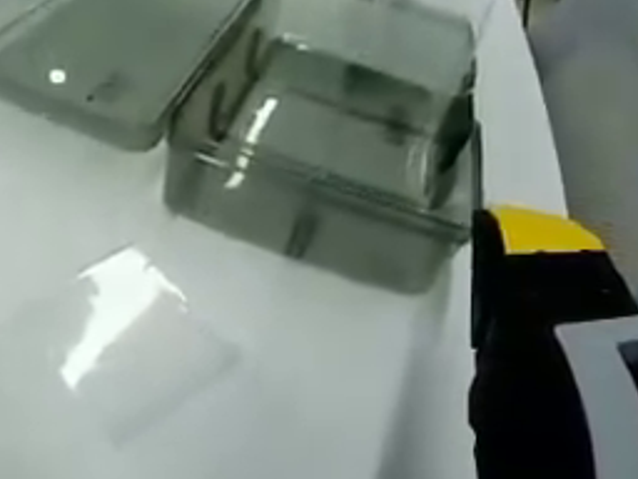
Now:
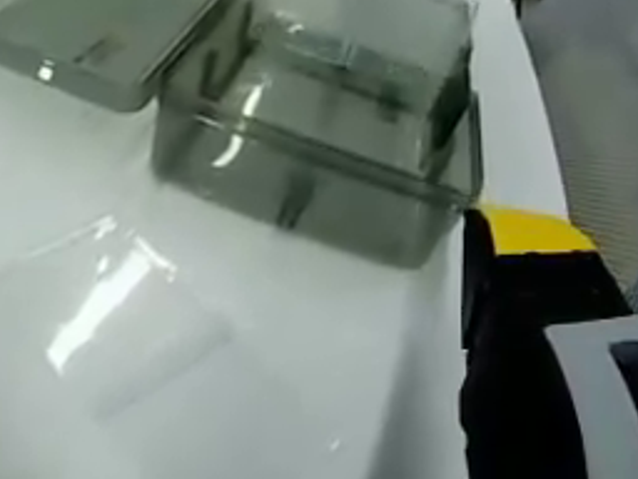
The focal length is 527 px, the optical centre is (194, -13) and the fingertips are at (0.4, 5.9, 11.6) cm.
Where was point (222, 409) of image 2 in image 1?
[232, 428]
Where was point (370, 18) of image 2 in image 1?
[376, 40]
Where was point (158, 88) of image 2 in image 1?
[167, 128]
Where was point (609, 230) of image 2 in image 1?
[613, 243]
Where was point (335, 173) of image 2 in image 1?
[340, 208]
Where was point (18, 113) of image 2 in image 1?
[30, 153]
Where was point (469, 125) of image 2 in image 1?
[472, 155]
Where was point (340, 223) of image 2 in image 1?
[346, 253]
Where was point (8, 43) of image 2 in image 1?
[20, 84]
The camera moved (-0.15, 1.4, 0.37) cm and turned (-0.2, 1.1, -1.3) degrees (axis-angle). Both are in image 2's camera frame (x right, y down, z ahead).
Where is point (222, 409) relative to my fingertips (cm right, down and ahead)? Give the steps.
In image 1: (232, 428)
Lens distortion: too large to triangulate
Depth ~ 11.3 cm
Right of the camera ~ 0.8 cm
Down from the camera ~ 11.9 cm
Offset = (right, down, depth) - fingertips = (0.8, 11.9, 11.3) - (0.4, 5.9, 11.6) = (0.4, 6.0, -0.3) cm
Between the fingers? no
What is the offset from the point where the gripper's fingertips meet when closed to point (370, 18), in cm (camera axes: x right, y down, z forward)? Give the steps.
In image 1: (376, 40)
Lens distortion: small
With the camera's turn undone = (376, 40) rotated by (0.2, -1.1, 1.3) degrees = (363, 42)
Parallax in y = 42 - 18 = 24 px
Pixels from centre = 42 - (-13) = 55 px
Depth = (focal length * move down - pixels from centre * move ahead) / parallax = (527 * 1.4 - 55 * 0.37) / 24 = (737.8 - 20.35) / 24 = 717.45 / 24 = 29.9 cm
Right of the camera ~ 10.4 cm
Down from the camera ~ 1.9 cm
Offset = (right, down, depth) - fingertips = (10.4, 1.9, 29.9) - (0.4, 5.9, 11.6) = (10.0, -4.0, 18.3) cm
Between the fingers? no
